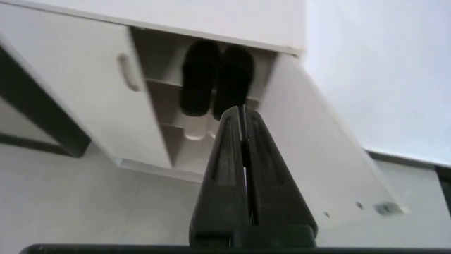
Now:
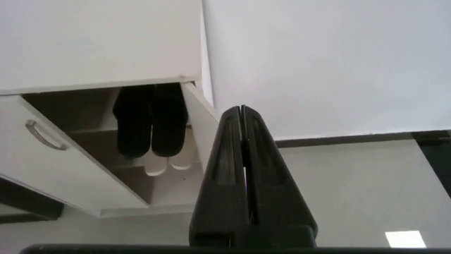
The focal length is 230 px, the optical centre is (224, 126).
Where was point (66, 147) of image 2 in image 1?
[138, 89]
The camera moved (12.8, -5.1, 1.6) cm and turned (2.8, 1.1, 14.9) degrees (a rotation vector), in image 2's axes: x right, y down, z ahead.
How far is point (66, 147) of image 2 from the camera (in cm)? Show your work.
Match in image 1: (138, 89)
Lens distortion: small
Corrected for the turn = (138, 89) rotated by (-2.8, -1.1, -14.9) degrees = (128, 124)
Disparity in x = 128 - 66 = 62 px
Pixels from centre = 128 - 224 = -96 px
Depth = (focal length · move right - pixels from centre · move ahead) / disparity = (230 · 12.8 - (-96) · 1.6) / 62 = (2944 - (-153.6)) / 62 = 3097.6 / 62 = 50.0 cm
